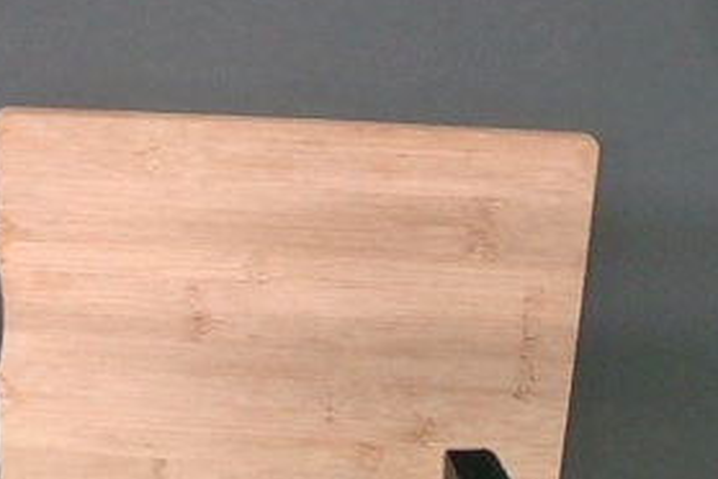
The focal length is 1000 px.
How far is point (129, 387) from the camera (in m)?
0.583
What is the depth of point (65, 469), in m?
0.598
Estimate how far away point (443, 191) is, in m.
0.545
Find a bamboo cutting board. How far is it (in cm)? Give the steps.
Pixel: (266, 315)
Opposite edges: (4, 305), (575, 334)
Size in the image = sqrt((575 - 4)**2 + (334 - 305)**2) = 572 px
Actual size ~ 32.5 cm
Distance = focal length * actual size / size in the image = 1000 * 32.5 / 572 = 56.8 cm
